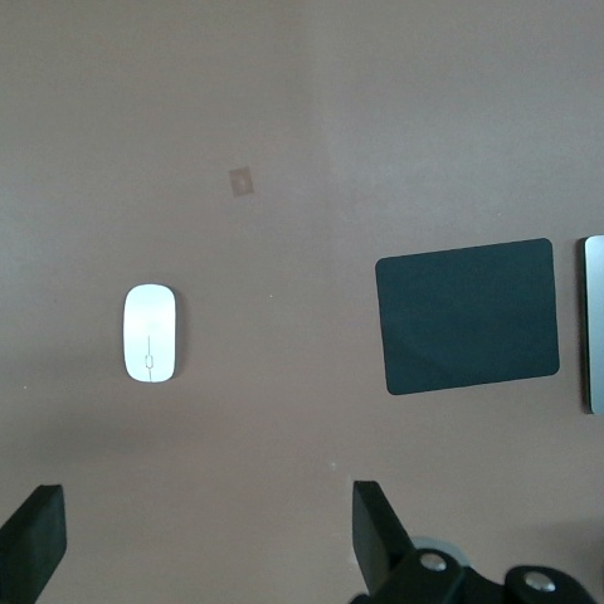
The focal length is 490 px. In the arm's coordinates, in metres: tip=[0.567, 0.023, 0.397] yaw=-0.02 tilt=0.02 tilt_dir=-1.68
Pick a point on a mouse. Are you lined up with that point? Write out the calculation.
Mouse: pixel (150, 308)
Spot straight below the gripper: (234, 323)
Gap right in the picture ≈ -0.094 m
Gap up in the picture ≈ 0.018 m
Picture right, in the arm's axes = (cos(yaw), sin(yaw)) = (cos(-0.02), sin(-0.02)) = (1.000, -0.020)
Picture up, in the arm's axes = (-sin(yaw), cos(yaw)) = (0.020, 1.000)
Move = gap right * picture right + gap up * picture up = -0.094 * (1.000, -0.020) + 0.018 * (0.020, 1.000) = (-0.094, 0.020) m
New position = tip + move = (0.567, 0.023) + (-0.094, 0.020) = (0.473, 0.043) m
Distance to move = sqrt((-0.094)^2 + 0.020^2) = 0.096 m
Lined up (within 0.02 m)? 0.096 >= 0.02, so no
